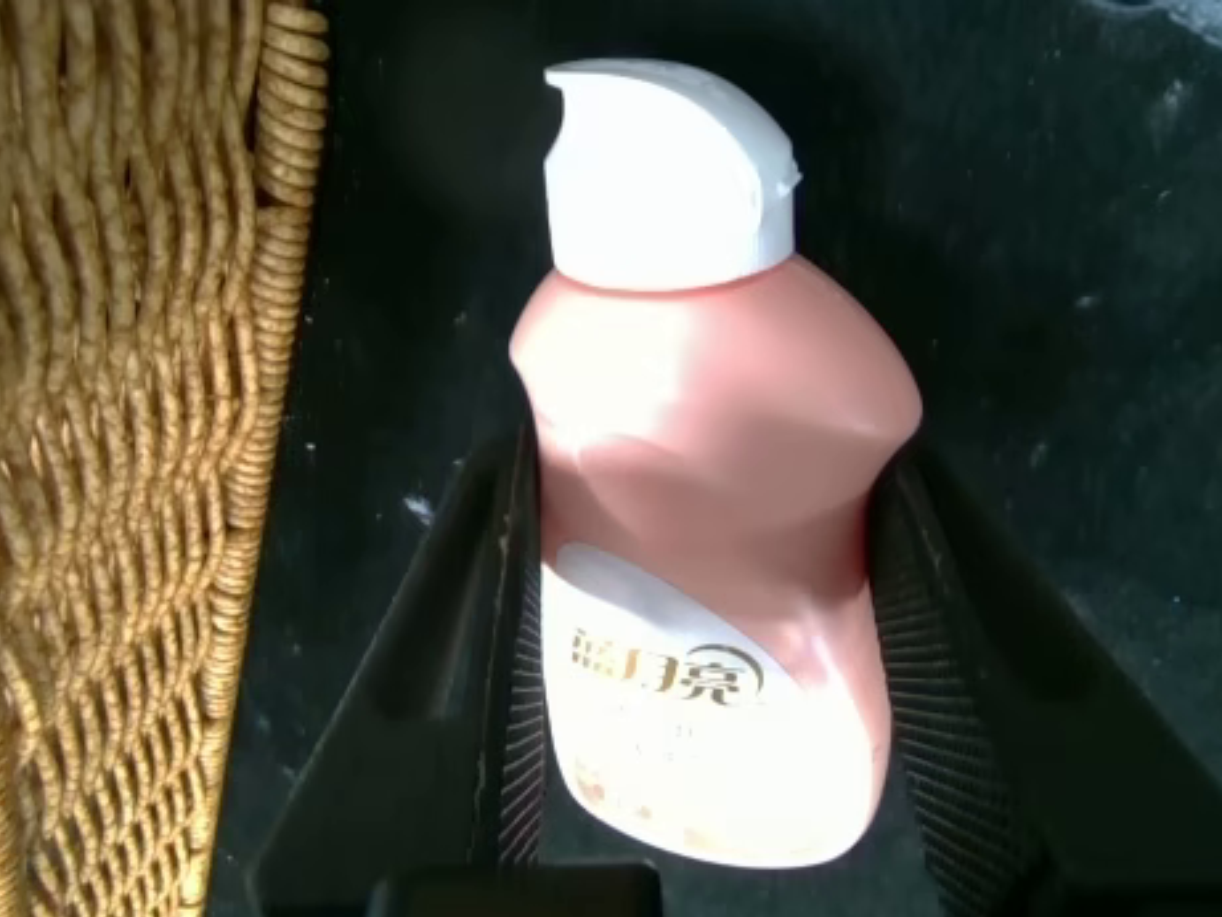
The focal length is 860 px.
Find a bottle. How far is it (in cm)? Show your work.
Position in the image: (722, 388)
Endpoints: (539, 448), (874, 480)
Size in pixels = √((874 − 539)² + (480 − 448)²) = 337 px
Actual size ≈ 4.1 cm
Depth = focal length × actual size ÷ size in pixels = 860 × 4.1 ÷ 337 = 10.5 cm
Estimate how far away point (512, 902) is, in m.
0.060
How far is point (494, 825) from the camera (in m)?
0.072
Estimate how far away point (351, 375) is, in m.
0.142
